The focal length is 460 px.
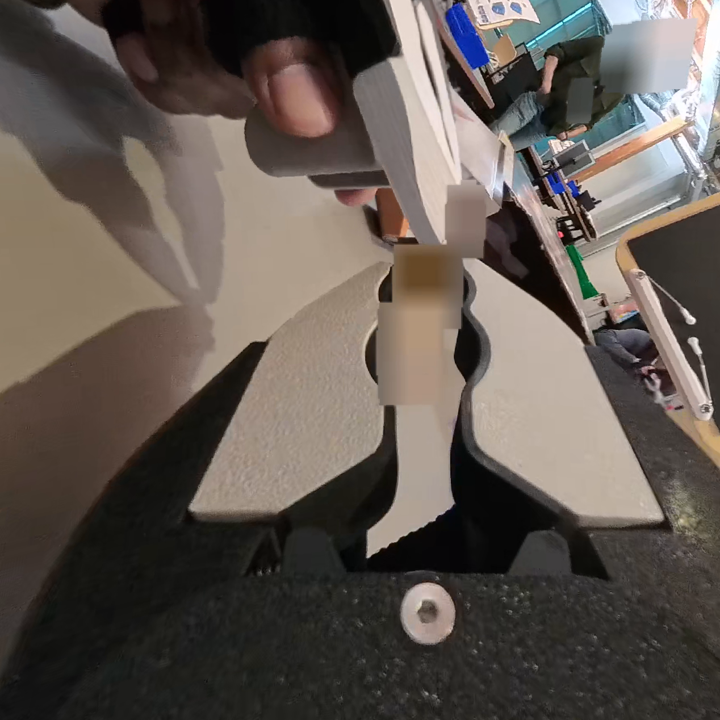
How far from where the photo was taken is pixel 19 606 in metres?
0.123

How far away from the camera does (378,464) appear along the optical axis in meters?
0.074

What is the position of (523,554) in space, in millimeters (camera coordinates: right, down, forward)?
(21, 24, 60)

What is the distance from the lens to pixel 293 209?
10.04 inches

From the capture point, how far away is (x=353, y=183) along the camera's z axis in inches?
6.41

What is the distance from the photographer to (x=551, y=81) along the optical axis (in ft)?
8.358

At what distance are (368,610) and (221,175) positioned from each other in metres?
0.211

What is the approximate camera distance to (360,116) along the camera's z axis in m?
0.122

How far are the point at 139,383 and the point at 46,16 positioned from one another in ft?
0.467

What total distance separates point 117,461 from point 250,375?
3.04 inches

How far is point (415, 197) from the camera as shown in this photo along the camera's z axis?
0.402 feet

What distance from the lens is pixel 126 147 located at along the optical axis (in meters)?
0.181

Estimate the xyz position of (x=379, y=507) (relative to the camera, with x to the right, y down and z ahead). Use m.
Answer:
(0.004, 0.024, 0.083)

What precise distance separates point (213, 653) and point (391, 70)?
0.116 m

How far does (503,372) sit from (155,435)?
0.061 m

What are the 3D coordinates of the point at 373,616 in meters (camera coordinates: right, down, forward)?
(0.002, 0.027, 0.055)

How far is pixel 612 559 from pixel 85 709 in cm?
5.8

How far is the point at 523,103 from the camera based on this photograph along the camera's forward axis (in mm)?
2763
